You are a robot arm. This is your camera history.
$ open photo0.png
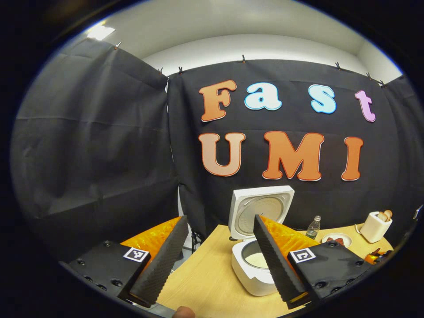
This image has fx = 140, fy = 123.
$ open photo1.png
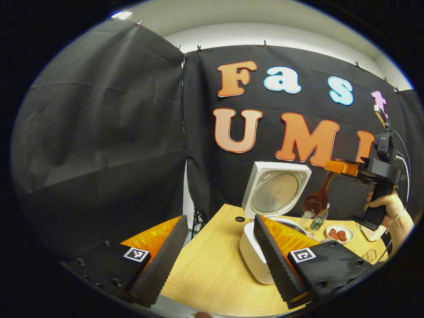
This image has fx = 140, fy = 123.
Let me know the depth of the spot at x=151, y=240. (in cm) about 8.9 cm
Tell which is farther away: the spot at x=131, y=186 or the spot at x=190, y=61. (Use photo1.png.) the spot at x=190, y=61
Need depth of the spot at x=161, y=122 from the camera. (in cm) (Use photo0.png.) about 95.0 cm
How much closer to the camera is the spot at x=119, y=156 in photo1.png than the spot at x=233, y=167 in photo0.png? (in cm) 28.0 cm
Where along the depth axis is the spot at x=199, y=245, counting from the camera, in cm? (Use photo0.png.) about 107.0 cm
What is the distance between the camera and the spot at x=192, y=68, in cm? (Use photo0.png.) about 97.2 cm
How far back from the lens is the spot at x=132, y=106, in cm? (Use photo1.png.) about 56.8 cm
